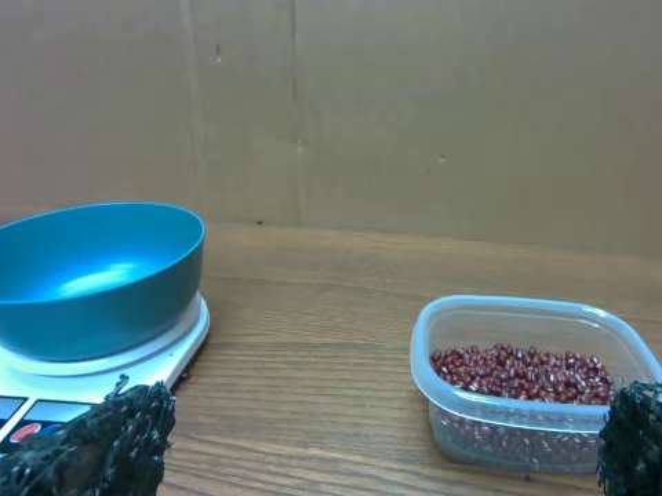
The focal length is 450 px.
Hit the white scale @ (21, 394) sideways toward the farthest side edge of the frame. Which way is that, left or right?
right

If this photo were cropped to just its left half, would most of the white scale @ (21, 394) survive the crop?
yes

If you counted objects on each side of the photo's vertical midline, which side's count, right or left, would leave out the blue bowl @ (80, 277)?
right

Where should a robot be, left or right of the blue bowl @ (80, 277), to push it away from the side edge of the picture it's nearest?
left

